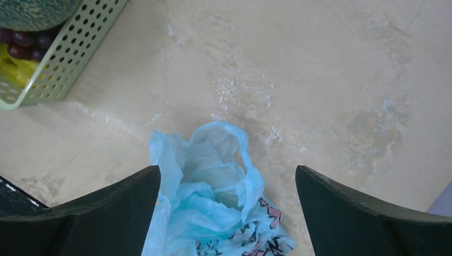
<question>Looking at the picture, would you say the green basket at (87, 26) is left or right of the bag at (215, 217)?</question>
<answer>left</answer>
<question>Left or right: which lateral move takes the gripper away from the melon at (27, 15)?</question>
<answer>right</answer>
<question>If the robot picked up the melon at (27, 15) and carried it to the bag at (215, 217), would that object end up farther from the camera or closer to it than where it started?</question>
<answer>farther</answer>
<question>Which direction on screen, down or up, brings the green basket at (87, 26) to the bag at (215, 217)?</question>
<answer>down</answer>
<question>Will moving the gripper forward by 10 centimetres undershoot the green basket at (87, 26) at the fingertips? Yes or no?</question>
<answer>Yes.</answer>
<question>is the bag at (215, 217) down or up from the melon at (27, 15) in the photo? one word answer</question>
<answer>down</answer>
